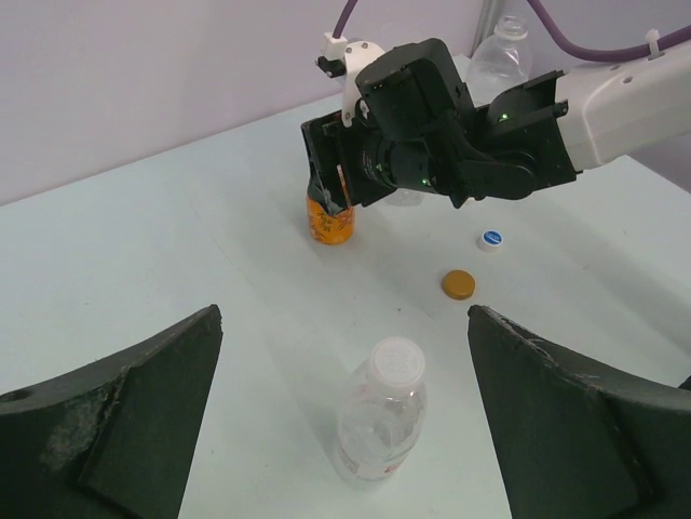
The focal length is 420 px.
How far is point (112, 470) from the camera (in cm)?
8.1
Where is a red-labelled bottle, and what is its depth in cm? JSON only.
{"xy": [380, 423], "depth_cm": 27.9}
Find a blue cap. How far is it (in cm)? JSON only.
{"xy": [493, 239], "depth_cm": 57.7}
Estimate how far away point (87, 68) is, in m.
0.56
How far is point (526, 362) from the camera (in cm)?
10.0
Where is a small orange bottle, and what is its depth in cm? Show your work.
Position in the image: (332, 226)
Endpoints: (308, 218), (353, 228)
Size in pixels = √((353 - 308)² + (228 - 218)²) = 46 px
Physical size ≈ 6.2 cm
Depth = focal length × physical size / size in pixels = 420 × 6.2 / 46 = 56.6 cm
